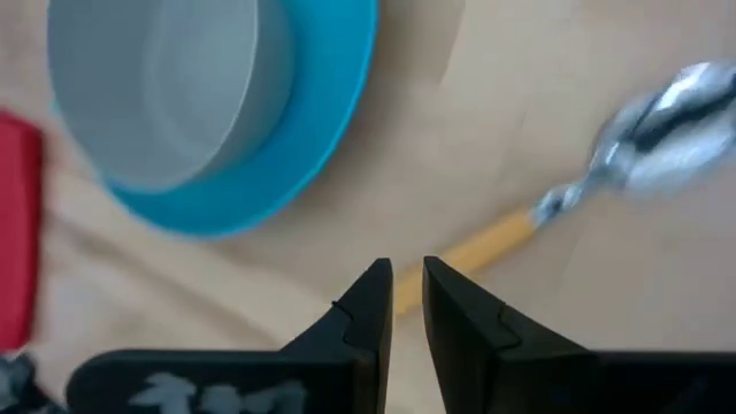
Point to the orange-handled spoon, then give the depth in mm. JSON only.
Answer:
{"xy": [489, 244], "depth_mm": 192}

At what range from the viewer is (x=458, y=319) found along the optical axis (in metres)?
0.07

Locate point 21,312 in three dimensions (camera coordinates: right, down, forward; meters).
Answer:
(-0.344, 0.102, 0.363)

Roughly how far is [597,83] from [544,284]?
0.10 m

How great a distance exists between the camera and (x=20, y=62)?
1.152ft

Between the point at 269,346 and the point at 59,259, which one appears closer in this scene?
the point at 269,346

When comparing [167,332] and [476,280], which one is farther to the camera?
[167,332]

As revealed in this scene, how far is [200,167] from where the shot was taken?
0.603 ft

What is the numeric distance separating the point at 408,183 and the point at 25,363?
44.6 centimetres

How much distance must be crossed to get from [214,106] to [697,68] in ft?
0.87

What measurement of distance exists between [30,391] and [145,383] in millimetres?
510

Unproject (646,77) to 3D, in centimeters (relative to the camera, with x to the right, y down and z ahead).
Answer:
(12.5, -5.9, 16.6)

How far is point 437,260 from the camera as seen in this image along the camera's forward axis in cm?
10.4

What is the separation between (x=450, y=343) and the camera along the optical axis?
3.10 inches

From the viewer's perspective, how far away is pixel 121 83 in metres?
0.25

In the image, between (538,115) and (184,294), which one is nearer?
(538,115)

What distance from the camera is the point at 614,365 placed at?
34 millimetres

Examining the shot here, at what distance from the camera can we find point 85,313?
0.34 meters
